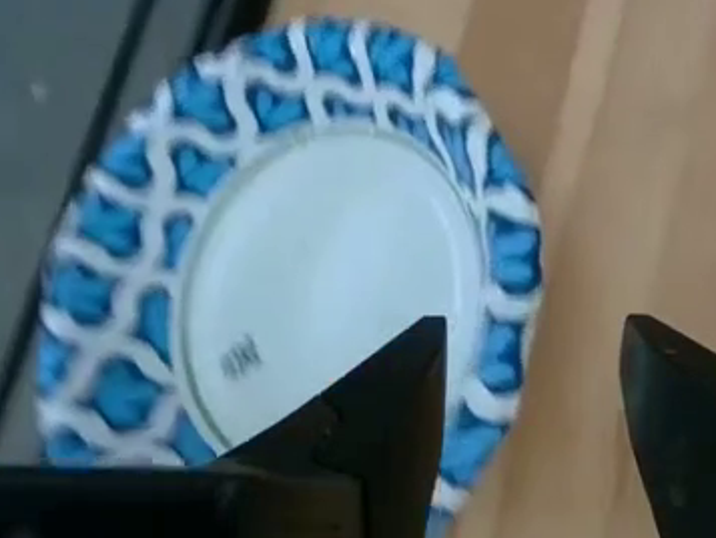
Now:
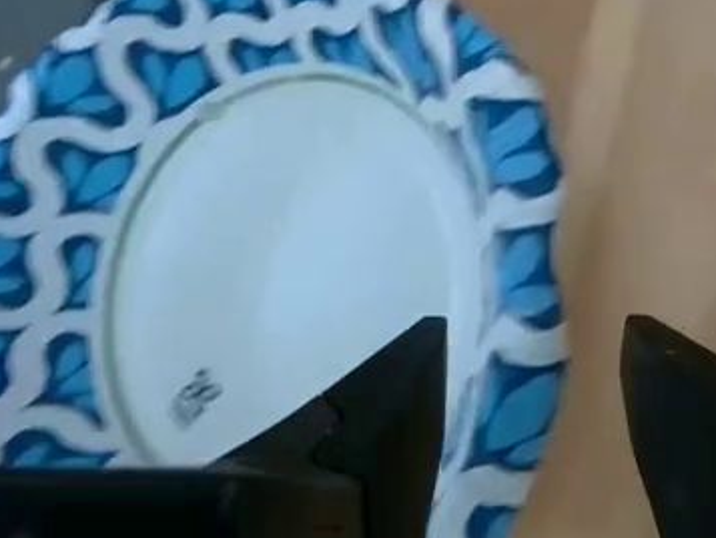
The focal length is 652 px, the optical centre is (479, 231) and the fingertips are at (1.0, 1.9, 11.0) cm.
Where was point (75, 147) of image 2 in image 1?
[190, 146]
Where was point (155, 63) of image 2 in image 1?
[265, 96]
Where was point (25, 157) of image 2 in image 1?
[153, 148]
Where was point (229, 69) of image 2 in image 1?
[321, 111]
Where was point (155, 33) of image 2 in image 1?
[271, 75]
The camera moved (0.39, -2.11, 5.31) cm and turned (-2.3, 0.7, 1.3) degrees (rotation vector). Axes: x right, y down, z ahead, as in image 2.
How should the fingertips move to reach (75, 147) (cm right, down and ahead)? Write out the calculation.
In image 1: (190, 146)
Lens distortion: small
With the camera's turn undone = (190, 146) rotated by (2.3, -0.7, -1.3) degrees = (176, 125)
Shift in x = 176 − 75 = 101 px
Pixels from centre = 176 − 479 = -303 px
Depth = (focal length × move right − pixels from centre × move ahead) / shift = (652 × 0.39 − (-303) × 5.31) / 101 = (254.28 − (-1608.93)) / 101 = 1863.21 / 101 = 18.4 cm
Right of the camera = (x − centre x) × depth / focal length = (75 − 479) × 18.4 / 652 = -11.4 cm
Down from the camera = (y − centre y) × depth / focal length = (147 − 231) × 18.4 / 652 = -2.4 cm
From the fingertips = (right, down, depth) − fingertips = (-11.4, -2.4, 18.4) − (1.0, 1.9, 11.0) = (-12.4, -4.3, 7.4) cm
Between the fingers? no
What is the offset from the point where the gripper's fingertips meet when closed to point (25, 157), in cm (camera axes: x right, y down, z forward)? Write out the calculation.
In image 1: (153, 148)
Lens distortion: small
With the camera's turn undone = (153, 148) rotated by (2.3, -0.7, -1.3) degrees = (139, 128)
Shift in x = 139 − 25 = 114 px
Pixels from centre = 139 − 479 = -340 px
Depth = (focal length × move right − pixels from centre × move ahead) / shift = (652 × 0.39 − (-340) × 5.31) / 114 = (254.28 − (-1805.4)) / 114 = 2059.68 / 114 = 18.1 cm
Right of the camera ≈ -12.8 cm
Down from the camera ≈ -2.1 cm
From the fingertips = (right, down, depth) − fingertips = (-12.8, -2.1, 18.1) − (1.0, 1.9, 11.0) = (-13.8, -4.0, 7.1) cm
Between the fingers? no
